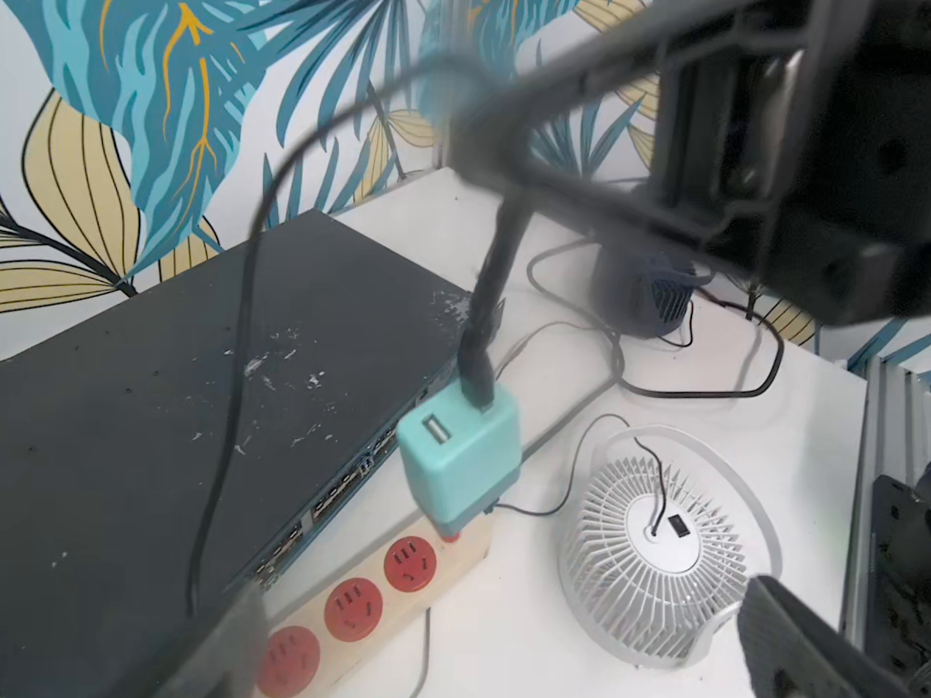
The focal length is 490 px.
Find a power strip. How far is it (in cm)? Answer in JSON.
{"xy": [386, 587], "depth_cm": 34.3}
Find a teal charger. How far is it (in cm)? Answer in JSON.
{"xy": [459, 443], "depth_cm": 15.8}
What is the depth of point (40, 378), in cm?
40.1
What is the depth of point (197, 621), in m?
0.079
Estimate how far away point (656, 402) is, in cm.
54.7
